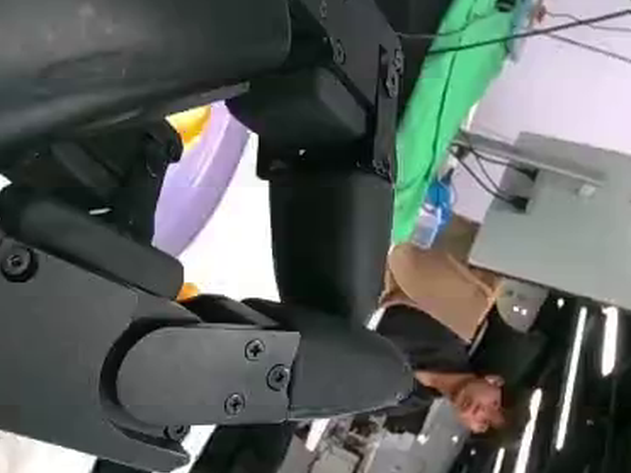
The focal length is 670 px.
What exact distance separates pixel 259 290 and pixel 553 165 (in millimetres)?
959

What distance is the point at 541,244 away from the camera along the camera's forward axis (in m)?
1.382

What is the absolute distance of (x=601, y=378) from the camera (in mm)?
5068

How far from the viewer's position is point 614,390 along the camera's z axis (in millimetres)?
4794

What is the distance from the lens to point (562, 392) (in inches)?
208.22

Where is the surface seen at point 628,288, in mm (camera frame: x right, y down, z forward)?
(596, 100, 1285)

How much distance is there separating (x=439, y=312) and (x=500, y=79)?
1115 mm

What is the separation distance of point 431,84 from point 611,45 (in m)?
1.387

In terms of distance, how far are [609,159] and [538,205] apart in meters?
0.261

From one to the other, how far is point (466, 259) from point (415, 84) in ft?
2.016

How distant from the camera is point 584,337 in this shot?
516.7 cm

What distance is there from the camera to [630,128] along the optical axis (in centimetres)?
211.7

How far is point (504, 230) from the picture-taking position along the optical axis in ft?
4.634

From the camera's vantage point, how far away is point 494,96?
224.4cm

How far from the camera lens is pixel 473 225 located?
154.0 centimetres

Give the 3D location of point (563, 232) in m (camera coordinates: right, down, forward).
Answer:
(0.516, -0.009, 1.405)

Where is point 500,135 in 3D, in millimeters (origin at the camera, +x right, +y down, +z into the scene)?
(634, -348, 2318)
